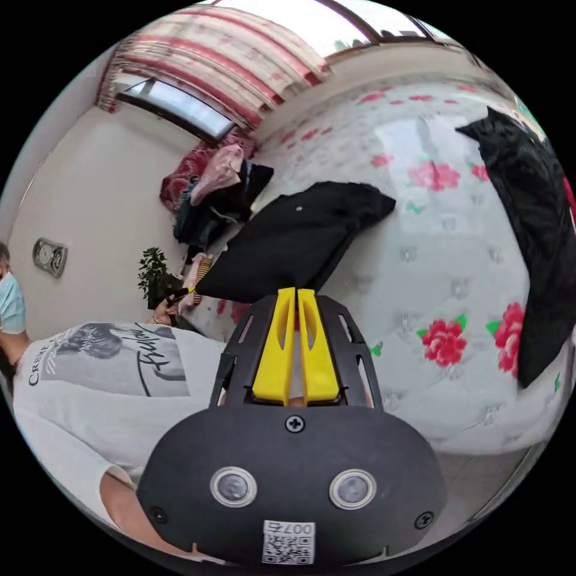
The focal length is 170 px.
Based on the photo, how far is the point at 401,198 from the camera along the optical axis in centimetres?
38.8

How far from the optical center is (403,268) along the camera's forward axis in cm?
34.0

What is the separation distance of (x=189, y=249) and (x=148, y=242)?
70.9cm

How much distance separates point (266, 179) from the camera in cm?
97.6

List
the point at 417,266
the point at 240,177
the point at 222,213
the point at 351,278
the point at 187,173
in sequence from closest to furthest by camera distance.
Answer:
1. the point at 417,266
2. the point at 351,278
3. the point at 240,177
4. the point at 222,213
5. the point at 187,173

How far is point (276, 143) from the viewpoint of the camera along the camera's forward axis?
1.432 meters

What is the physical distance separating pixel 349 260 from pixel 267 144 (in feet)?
7.161

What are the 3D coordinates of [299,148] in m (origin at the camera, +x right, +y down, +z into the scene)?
(0.098, -1.092, 0.996)

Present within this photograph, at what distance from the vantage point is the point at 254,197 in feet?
3.240

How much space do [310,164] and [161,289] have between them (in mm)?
1553

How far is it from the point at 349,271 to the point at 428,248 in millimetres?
216

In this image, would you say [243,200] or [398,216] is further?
[243,200]

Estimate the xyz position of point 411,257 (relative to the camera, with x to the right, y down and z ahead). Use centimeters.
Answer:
(29.9, -8.5, 33.2)

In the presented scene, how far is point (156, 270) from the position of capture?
1336 millimetres

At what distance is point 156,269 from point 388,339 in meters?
1.830

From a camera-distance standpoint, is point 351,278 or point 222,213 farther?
point 222,213

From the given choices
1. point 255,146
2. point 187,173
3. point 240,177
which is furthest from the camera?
point 255,146

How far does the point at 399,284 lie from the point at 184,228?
1417 millimetres

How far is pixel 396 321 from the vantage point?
1.047 ft

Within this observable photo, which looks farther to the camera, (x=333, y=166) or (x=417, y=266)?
(x=333, y=166)

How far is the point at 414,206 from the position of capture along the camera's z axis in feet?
1.163

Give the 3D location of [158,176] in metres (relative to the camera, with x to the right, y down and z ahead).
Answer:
(-1.698, -1.540, 1.511)

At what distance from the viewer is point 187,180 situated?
1.385 metres
